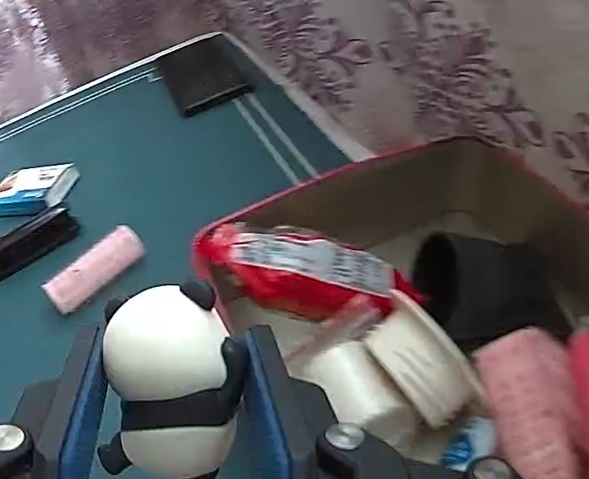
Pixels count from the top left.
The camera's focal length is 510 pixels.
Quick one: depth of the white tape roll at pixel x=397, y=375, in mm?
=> Approximately 184 millimetres
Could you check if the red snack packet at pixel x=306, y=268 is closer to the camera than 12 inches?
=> Yep
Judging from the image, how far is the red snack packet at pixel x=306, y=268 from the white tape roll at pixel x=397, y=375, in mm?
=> Approximately 66 millimetres
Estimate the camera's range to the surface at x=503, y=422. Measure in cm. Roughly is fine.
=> Approximately 18 centimetres
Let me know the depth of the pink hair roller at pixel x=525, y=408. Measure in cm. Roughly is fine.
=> Approximately 18 centimetres
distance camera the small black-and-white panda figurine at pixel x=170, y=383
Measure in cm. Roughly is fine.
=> Approximately 10 centimetres
